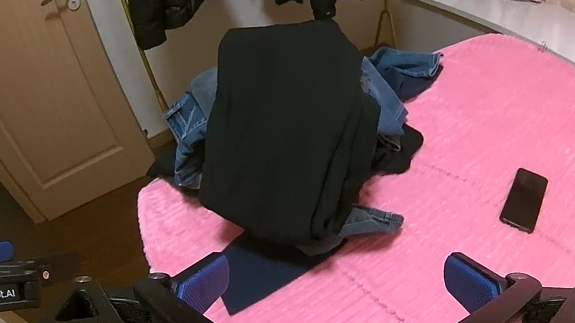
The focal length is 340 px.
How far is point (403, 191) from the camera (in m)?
0.70
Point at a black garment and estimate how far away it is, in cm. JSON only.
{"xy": [285, 141], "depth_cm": 53.5}
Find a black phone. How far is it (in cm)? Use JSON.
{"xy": [523, 200], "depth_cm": 63.3}
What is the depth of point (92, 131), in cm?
127.1
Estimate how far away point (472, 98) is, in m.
0.89
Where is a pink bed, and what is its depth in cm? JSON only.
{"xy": [538, 113], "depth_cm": 81.9}
